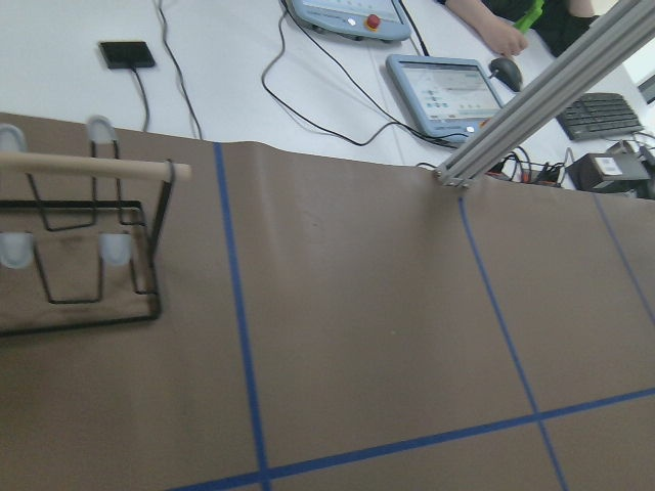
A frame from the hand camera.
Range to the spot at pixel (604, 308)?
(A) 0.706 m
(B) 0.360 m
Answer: (A) 0.706 m
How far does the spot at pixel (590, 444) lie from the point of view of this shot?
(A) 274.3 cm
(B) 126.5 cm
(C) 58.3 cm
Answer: (C) 58.3 cm
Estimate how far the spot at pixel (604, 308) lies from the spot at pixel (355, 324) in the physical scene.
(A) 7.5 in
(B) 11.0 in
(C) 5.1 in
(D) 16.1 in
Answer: (D) 16.1 in
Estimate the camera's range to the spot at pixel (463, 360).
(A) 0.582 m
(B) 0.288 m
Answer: (A) 0.582 m
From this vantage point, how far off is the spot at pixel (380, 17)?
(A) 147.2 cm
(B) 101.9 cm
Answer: (B) 101.9 cm
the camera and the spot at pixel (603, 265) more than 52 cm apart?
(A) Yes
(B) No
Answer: (A) Yes
